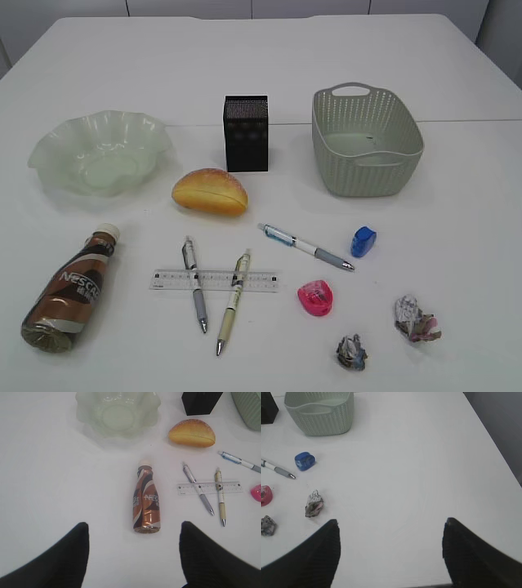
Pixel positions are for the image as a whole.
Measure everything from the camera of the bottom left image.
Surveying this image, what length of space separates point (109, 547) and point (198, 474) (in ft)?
0.918

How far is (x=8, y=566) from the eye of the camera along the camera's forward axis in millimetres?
396

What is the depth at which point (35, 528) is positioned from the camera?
428mm

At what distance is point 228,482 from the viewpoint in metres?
0.503

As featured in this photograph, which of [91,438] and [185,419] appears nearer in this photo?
[91,438]

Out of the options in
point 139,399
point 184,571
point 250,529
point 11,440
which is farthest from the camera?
point 139,399

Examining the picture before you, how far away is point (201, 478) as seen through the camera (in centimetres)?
50.5

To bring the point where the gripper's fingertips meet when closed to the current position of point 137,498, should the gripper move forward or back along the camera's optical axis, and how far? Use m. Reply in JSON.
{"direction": "forward", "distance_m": 0.300}

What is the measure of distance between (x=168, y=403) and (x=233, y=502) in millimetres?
331

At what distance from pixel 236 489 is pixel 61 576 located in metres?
0.510

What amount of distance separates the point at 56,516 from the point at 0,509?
4.67 inches

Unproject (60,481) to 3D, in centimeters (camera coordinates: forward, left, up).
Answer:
(47.3, 16.6, 0.4)

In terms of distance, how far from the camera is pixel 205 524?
460 mm

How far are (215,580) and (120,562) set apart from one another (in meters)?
0.367

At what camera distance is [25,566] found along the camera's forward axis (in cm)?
7.5

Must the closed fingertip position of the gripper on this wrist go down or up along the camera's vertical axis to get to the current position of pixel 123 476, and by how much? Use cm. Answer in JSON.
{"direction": "up", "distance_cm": 4.9}

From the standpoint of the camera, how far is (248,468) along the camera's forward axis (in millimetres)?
527

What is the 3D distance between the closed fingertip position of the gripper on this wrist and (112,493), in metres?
0.353

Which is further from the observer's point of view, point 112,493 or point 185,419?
point 185,419

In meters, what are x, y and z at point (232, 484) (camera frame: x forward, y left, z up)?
(0.503, -0.253, -0.002)

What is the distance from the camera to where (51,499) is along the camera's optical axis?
0.455m

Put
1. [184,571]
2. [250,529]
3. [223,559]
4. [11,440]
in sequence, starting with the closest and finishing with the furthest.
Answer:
[223,559], [184,571], [250,529], [11,440]

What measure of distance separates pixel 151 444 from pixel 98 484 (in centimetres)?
17.7

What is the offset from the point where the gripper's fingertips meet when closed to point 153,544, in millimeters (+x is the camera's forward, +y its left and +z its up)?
(312, -46, -100)

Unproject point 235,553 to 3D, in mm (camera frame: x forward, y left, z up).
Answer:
(441, -229, -153)

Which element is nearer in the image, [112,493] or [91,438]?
[112,493]

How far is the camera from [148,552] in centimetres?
42.6
